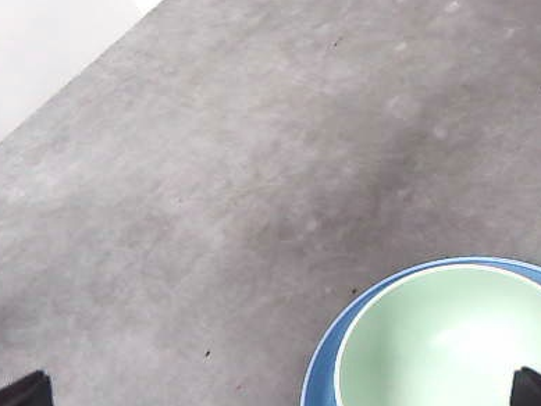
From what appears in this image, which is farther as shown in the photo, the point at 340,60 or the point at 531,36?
the point at 340,60

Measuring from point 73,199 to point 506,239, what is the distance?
445 millimetres

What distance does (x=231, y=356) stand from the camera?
466 millimetres

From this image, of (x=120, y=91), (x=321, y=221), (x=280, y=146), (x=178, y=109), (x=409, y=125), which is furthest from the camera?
(x=120, y=91)

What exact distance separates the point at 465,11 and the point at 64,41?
3.607ft

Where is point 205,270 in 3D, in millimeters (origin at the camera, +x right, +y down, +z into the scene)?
(-56, 58, 535)

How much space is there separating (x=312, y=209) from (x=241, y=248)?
0.229 feet

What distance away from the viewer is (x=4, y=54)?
1.439 meters

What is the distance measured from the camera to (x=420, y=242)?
1.554ft

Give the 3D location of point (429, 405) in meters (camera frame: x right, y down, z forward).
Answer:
(0.100, 0.127, 0.386)

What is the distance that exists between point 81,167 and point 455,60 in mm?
413

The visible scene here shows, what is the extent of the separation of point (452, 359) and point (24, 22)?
1.319 metres

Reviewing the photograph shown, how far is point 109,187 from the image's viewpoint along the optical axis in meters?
0.666

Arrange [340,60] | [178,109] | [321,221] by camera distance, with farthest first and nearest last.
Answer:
[178,109] → [340,60] → [321,221]

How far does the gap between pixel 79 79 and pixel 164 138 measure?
0.760 feet

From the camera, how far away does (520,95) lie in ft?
1.761

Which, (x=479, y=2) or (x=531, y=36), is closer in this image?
(x=531, y=36)

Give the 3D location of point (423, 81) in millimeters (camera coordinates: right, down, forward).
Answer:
(144, -114, 595)

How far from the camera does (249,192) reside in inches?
22.88

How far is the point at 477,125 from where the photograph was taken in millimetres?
531

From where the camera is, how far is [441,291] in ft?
1.284

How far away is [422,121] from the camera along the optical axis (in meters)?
0.561

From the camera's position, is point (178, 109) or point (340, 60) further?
point (178, 109)
